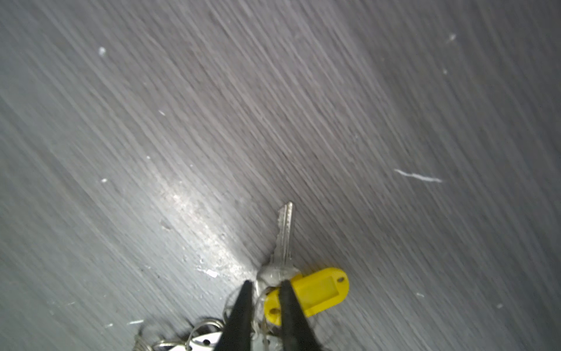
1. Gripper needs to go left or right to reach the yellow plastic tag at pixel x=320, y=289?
Relative to the gripper, the yellow plastic tag at pixel x=320, y=289 is on the right.
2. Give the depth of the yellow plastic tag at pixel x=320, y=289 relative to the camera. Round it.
The yellow plastic tag at pixel x=320, y=289 has a depth from the camera of 4in.
